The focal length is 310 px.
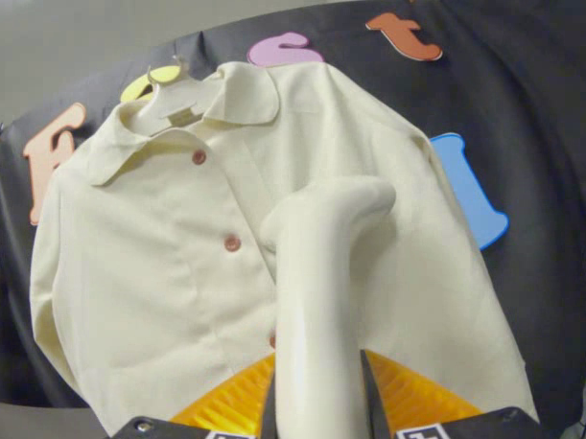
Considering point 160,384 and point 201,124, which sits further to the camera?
point 201,124

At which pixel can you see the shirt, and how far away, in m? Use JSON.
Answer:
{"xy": [156, 274], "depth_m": 0.252}

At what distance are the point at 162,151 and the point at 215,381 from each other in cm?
24.5

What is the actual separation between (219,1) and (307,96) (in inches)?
85.99

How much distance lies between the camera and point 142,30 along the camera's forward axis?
1624 mm

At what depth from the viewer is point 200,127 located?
295mm

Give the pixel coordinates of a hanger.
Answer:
[175,97]

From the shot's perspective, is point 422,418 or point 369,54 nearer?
point 422,418

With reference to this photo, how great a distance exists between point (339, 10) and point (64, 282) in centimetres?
112.8

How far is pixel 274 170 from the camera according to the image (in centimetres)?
28.6

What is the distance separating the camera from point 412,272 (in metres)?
0.240

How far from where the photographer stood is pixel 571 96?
0.512 m

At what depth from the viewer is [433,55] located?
2.407ft

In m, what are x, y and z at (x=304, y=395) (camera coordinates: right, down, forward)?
(0.002, 0.068, 0.090)

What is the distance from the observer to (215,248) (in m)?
0.259

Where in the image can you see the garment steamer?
[324,322]

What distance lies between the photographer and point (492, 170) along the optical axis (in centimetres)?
61.2

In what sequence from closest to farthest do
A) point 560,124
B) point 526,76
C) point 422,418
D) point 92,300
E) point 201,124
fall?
1. point 422,418
2. point 92,300
3. point 201,124
4. point 560,124
5. point 526,76

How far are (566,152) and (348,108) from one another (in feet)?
2.279

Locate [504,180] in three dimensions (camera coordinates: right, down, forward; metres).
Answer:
(0.477, -0.103, 0.592)
